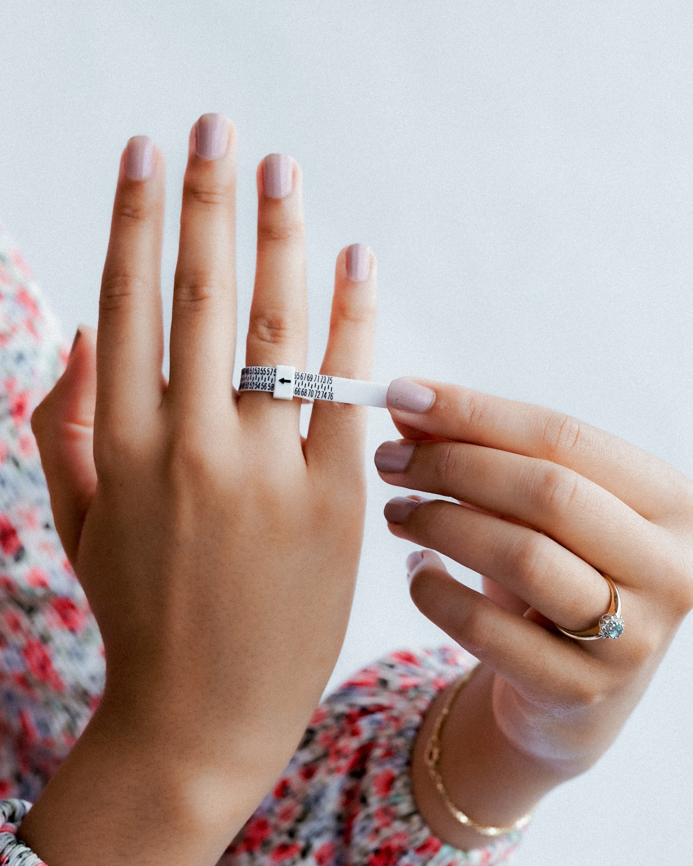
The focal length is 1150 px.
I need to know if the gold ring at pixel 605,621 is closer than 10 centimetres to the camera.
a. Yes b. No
b

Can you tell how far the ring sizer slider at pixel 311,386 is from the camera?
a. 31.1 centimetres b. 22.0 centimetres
a

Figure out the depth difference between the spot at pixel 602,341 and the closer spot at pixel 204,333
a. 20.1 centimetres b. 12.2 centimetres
b

